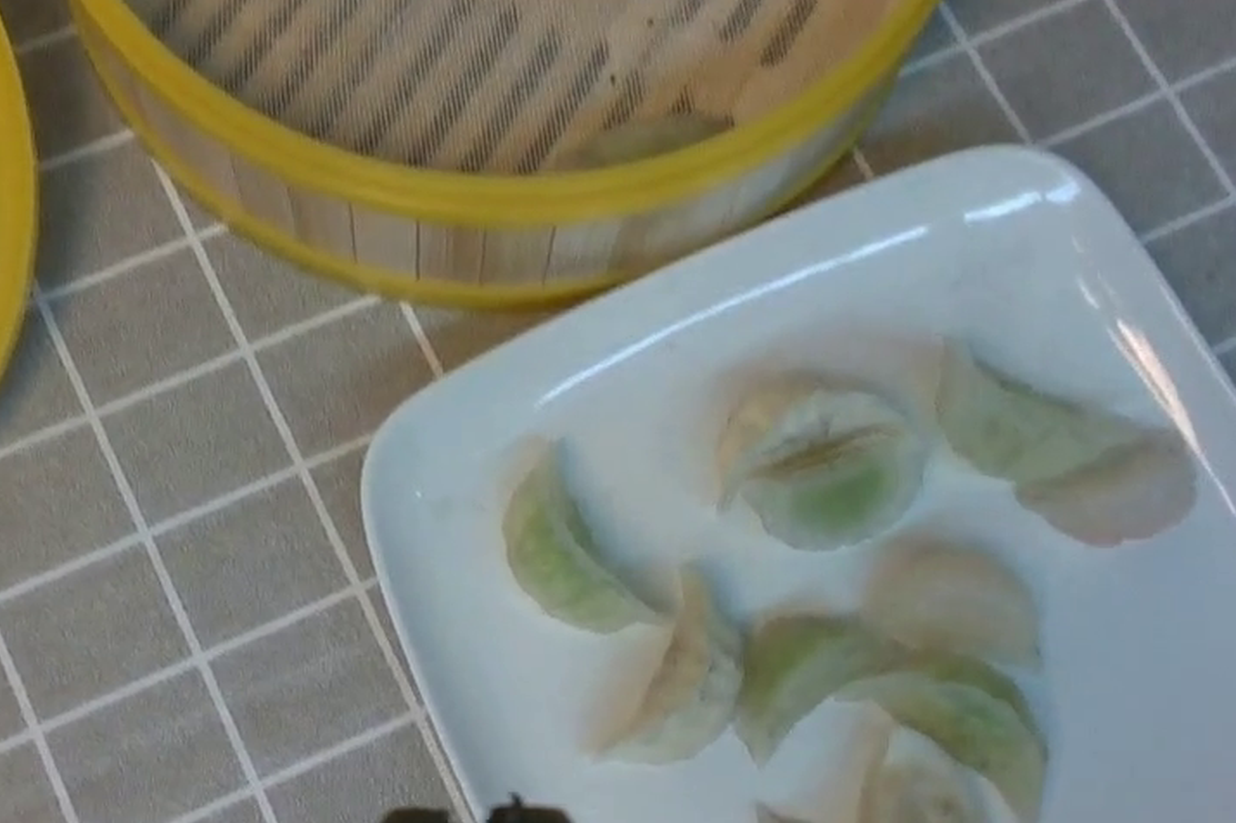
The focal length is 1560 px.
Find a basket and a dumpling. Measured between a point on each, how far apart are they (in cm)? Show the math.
Basket: at (483, 89), depth ≈ 43.7 cm
Dumpling: at (560, 573), depth ≈ 40.5 cm
Gap in the image plane ≈ 13.6 cm
Depth gap = 43.7 - 40.5 = 3.2 cm
Straight-line distance = sqrt(gap in the image plane^2 + depth gap^2) = sqrt(13.6^2 + 3.2^2) = 14.0 cm
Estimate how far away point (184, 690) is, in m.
0.420
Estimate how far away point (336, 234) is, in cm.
41.5
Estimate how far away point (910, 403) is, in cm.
43.2
